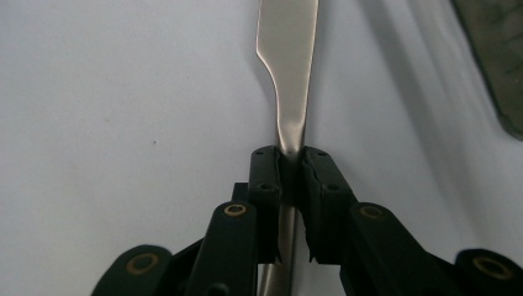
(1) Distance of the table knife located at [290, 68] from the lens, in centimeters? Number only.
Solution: 8.5
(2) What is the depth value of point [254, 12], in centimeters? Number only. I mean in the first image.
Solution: 9.5
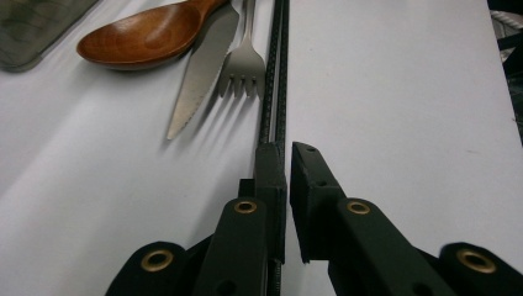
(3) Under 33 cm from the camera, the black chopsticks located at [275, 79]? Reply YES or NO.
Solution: YES
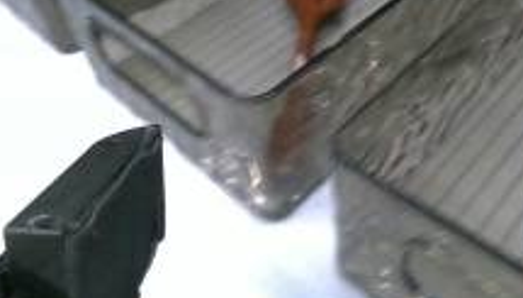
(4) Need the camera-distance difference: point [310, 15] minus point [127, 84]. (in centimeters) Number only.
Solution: 4.6
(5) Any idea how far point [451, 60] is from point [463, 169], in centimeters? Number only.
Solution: 5.8
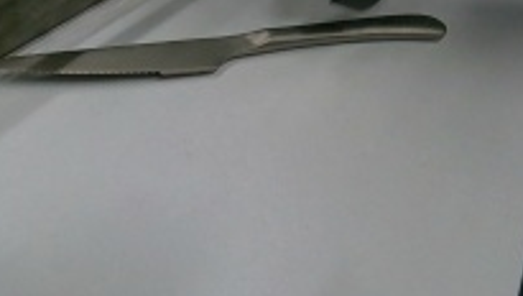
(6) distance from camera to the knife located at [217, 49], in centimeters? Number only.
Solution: 25.9
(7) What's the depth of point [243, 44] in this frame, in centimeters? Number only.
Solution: 26.4
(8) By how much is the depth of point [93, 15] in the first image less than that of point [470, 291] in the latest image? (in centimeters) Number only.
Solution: 7.8
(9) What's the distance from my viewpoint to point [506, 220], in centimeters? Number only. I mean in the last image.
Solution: 21.4
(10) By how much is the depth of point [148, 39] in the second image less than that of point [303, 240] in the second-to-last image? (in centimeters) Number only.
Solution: 8.7
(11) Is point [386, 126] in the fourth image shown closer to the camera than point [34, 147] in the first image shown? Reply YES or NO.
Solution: NO
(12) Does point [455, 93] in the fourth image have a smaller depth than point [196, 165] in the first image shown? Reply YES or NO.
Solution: NO
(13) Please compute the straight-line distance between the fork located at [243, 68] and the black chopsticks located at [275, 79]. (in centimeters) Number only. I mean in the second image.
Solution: 1.9
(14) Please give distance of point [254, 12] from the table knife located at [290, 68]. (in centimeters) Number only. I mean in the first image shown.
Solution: 2.8
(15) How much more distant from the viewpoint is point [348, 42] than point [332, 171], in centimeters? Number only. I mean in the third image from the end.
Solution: 4.7
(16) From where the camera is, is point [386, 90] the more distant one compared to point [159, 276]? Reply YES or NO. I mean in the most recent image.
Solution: YES
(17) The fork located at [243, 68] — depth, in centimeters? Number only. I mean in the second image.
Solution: 14.8
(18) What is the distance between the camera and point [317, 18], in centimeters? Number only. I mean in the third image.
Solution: 30.6
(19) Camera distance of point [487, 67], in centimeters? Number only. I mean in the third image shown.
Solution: 25.3
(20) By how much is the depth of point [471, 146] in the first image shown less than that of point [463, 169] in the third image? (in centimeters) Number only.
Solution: 13.4
